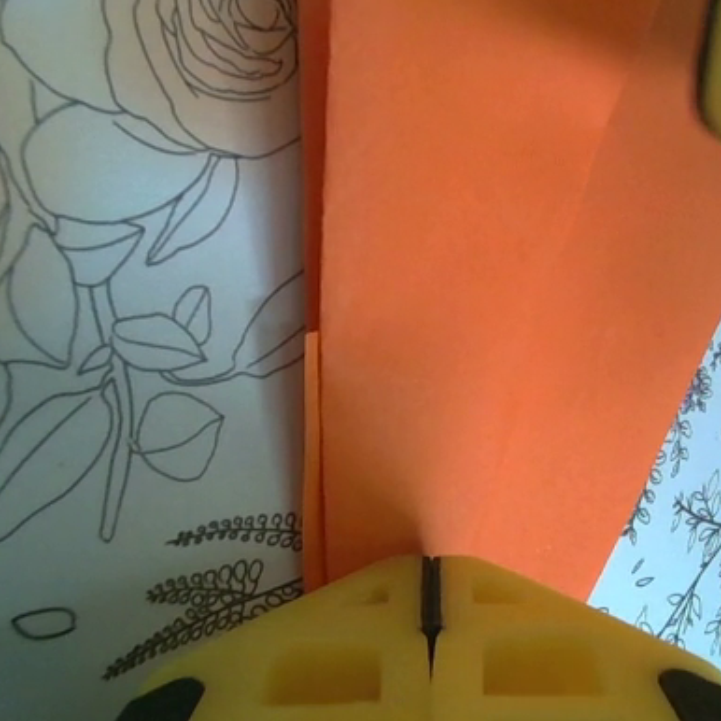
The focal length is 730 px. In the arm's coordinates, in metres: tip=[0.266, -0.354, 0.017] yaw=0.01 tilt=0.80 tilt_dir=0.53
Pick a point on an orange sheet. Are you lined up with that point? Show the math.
Orange sheet: pixel (523, 226)
Going straight down, the gripper lands at: (411, 583)
Gap right in the image ≈ 0.013 m
Gap up in the image ≈ 0.047 m
Image right, in the arm's axes = (cos(yaw), sin(yaw)) = (cos(0.01), sin(0.01)) = (1.000, 0.010)
Image up, in the arm's axes = (-sin(yaw), cos(yaw)) = (-0.010, 1.000)
Move = gap right · image right + gap up · image up = 0.013 · (1.000, 0.010) + 0.047 · (-0.010, 1.000) = (0.013, 0.047) m
Goal = tip + move = (0.266, -0.354) + (0.013, 0.047) = (0.279, -0.307) m
Length of the move = √(0.013² + 0.047²) = 0.049 m
Lined up (within 0.02 m)? 0.049 ≥ 0.02, so no
